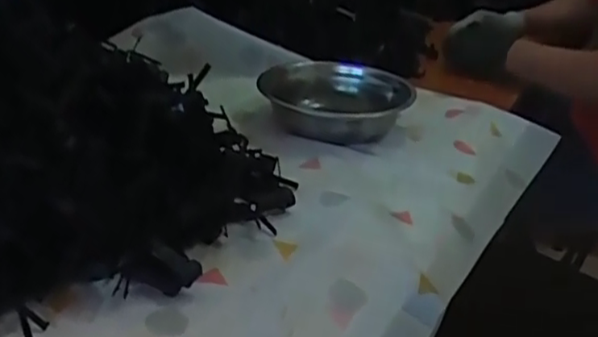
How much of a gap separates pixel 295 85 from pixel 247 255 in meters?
0.35

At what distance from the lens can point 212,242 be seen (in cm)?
58.7

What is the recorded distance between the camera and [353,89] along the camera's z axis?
0.90 metres

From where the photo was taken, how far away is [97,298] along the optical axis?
508mm

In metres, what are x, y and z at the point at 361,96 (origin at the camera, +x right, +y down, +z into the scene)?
(0.090, -0.104, 0.902)

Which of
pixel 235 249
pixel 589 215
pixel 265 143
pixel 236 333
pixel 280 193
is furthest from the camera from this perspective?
pixel 589 215

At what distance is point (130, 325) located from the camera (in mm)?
478

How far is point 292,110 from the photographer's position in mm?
770

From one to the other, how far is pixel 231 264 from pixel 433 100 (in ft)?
1.54

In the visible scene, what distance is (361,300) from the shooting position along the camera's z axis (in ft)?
1.70

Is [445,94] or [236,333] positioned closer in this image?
[236,333]

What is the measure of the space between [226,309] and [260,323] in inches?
1.39

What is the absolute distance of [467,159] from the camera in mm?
789

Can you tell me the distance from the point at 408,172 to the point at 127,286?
36.0 centimetres

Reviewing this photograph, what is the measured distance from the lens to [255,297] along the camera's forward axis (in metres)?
0.51

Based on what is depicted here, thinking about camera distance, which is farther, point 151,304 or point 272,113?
point 272,113

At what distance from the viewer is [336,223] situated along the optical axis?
597mm

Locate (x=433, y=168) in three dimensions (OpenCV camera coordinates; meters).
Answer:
(0.161, 0.000, 0.746)

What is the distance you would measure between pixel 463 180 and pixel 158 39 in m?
0.54

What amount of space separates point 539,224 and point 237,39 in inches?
23.90

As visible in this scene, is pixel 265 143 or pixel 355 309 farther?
pixel 265 143

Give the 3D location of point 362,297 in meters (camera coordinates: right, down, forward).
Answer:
(0.052, 0.107, 0.519)

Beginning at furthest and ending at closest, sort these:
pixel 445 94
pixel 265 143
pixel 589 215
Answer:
pixel 589 215 → pixel 445 94 → pixel 265 143
